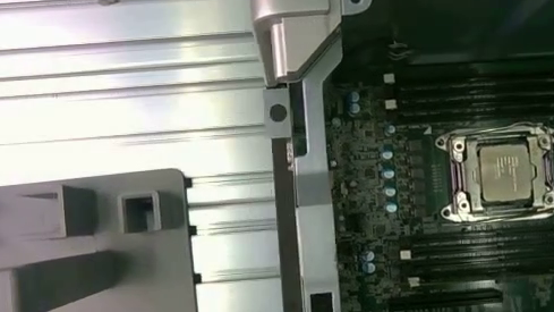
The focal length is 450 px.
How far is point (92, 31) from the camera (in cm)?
37.5
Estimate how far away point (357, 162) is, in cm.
35.6
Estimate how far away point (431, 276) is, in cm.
35.1
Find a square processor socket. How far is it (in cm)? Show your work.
Position in the image: (501, 166)
Edge pixels: (450, 177), (553, 169)
Span in the image = √((553 - 450)² + (177 - 169)²) = 103 px
Actual span ≈ 8.3 cm
Distance from the camera = focal length · actual span / span in the image = 450 · 8.3 / 103 = 36.3 cm
